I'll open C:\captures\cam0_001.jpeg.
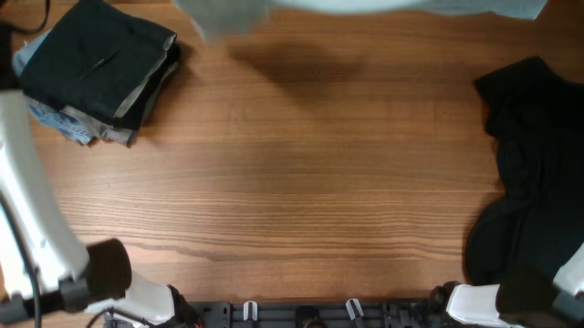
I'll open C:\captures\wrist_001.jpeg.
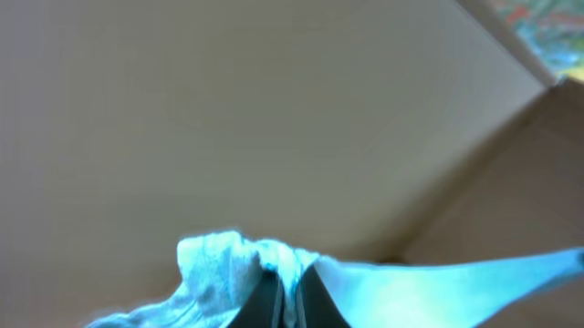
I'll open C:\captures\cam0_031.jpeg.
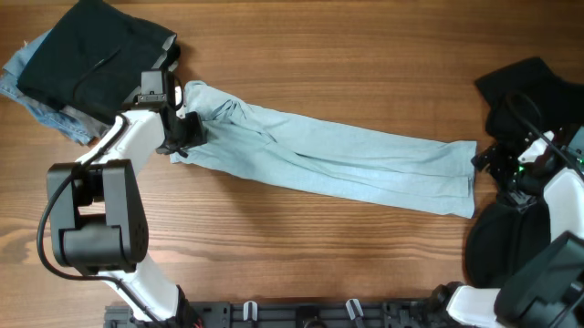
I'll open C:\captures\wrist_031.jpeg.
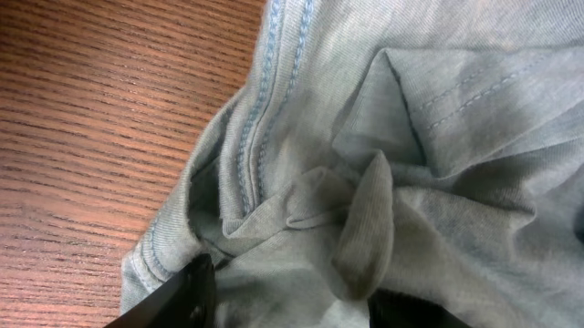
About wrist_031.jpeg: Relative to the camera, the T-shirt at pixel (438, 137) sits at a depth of 82 millimetres.
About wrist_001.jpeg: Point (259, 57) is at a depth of 372 millimetres.
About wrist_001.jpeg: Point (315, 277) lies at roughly 76 millimetres from the camera.
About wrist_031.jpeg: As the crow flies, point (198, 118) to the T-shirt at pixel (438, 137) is 70 millimetres.
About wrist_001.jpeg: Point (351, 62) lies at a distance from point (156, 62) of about 266 millimetres.
